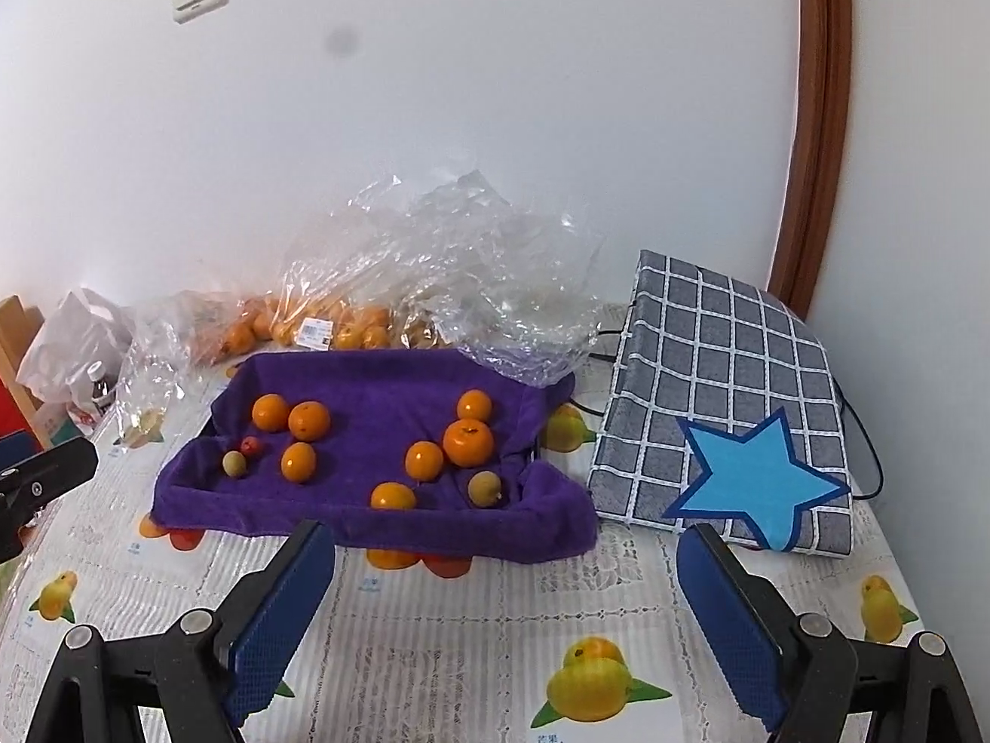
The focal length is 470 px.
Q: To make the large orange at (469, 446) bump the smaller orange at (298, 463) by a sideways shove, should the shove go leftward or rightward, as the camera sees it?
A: Leftward
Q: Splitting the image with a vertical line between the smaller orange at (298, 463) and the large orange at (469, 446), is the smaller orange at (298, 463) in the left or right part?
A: Left
